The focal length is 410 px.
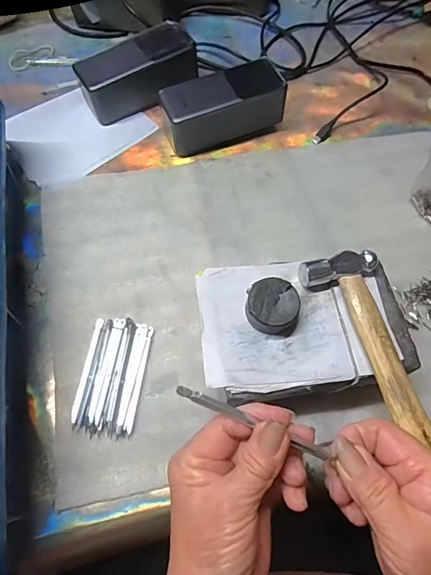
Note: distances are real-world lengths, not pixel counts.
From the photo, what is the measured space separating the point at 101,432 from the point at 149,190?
0.784 ft

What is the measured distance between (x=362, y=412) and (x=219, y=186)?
0.260 m

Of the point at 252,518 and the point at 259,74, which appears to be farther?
the point at 259,74

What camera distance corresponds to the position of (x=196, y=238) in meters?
0.407

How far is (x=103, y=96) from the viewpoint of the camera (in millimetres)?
428

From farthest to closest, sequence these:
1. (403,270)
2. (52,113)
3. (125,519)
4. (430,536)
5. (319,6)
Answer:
(319,6)
(52,113)
(403,270)
(125,519)
(430,536)

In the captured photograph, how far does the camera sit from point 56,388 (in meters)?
0.343

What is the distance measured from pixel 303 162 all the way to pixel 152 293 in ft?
0.722

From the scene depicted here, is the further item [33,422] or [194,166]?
[194,166]

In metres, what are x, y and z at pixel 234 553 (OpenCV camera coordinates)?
(0.009, 0.133, 0.204)

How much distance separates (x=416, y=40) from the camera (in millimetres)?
529

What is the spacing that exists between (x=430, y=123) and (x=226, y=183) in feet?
0.832

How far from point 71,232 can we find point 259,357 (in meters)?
0.228

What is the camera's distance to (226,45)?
1.690 feet

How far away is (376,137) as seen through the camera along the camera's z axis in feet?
1.519

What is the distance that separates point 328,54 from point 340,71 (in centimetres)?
2.9

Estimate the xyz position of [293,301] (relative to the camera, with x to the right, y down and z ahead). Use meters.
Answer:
(0.058, 0.010, 0.301)

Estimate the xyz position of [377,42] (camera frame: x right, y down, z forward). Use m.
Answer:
(0.208, -0.314, 0.525)

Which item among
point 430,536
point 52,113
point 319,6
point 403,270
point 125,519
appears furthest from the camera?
point 319,6

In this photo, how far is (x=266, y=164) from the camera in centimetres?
44.4

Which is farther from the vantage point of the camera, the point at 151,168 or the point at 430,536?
the point at 151,168

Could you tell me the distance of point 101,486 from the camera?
318mm

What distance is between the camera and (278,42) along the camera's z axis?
1.731 feet
